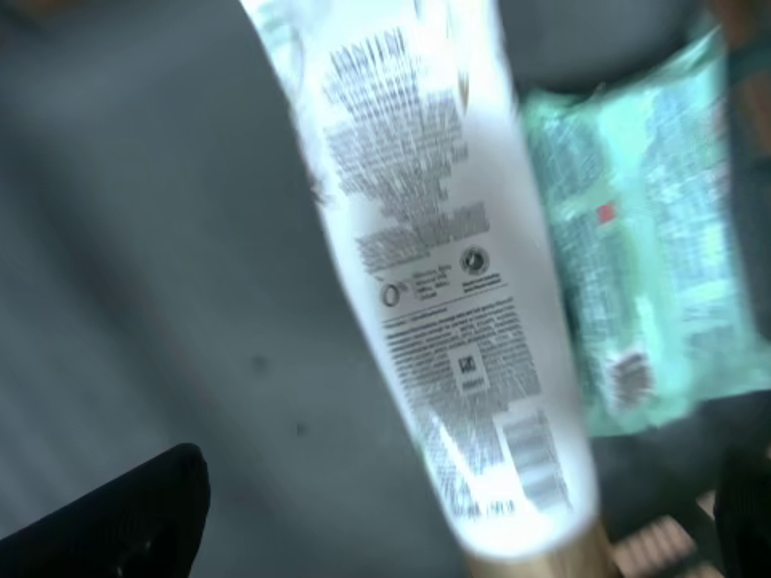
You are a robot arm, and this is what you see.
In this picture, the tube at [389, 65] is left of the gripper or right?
Left.

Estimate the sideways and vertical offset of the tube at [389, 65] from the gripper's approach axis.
1.7 centimeters to the left, 6.5 centimeters up.

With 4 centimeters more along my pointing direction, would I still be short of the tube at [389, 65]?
Yep.

